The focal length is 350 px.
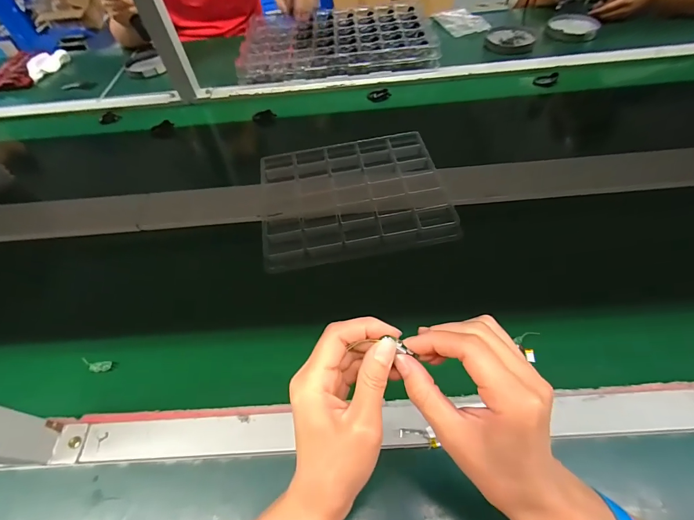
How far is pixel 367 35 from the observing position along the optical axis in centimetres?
84.7

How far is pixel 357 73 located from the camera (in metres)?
0.806

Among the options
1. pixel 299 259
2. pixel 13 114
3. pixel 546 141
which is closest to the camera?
pixel 299 259

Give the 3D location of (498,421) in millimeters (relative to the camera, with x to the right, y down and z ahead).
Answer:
(85, 90, 197)

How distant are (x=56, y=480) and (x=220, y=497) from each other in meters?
0.175

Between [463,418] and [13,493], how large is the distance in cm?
46.4

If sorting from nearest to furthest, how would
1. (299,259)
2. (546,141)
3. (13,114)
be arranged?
(299,259), (13,114), (546,141)

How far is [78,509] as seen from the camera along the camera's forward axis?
0.356m

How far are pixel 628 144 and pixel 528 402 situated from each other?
44.96 inches

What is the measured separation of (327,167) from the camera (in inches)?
24.00

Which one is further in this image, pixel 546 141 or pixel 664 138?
pixel 546 141

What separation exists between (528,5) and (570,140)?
40.4cm

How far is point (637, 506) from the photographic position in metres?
0.324

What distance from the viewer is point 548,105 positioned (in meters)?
1.079

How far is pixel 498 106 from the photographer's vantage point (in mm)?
1128

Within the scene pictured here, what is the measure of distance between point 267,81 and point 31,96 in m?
0.633

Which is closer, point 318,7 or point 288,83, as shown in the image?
point 288,83

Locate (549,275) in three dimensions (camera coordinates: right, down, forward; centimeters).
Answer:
(55.5, 4.2, 96.4)

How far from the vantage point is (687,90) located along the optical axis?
0.851 m

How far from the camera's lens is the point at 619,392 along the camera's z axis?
1.245 ft

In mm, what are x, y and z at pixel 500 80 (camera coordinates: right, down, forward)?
(337, -393, 773)

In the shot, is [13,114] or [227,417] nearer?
[227,417]

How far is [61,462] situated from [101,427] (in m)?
0.046
